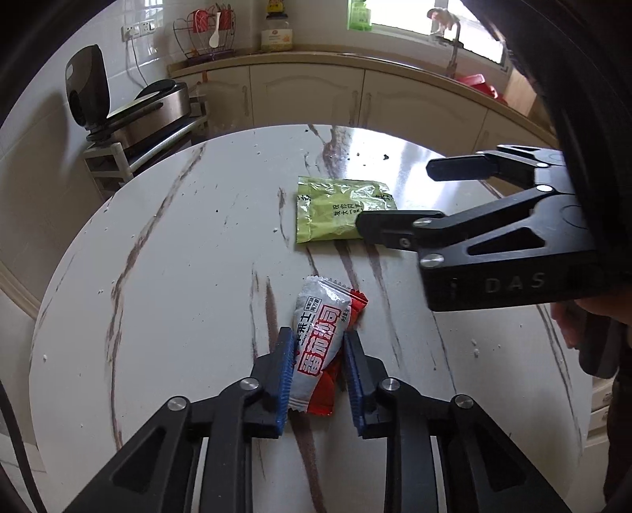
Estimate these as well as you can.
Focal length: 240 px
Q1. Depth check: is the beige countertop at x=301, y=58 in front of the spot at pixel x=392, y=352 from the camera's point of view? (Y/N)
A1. N

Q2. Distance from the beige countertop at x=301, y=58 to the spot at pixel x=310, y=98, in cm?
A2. about 16.8 cm

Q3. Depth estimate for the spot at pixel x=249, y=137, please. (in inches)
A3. about 14.4 in

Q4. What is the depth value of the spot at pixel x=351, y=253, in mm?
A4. about 226 mm

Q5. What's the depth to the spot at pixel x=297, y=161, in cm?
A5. about 31.9 cm

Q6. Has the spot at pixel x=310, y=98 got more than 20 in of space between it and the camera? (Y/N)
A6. Y

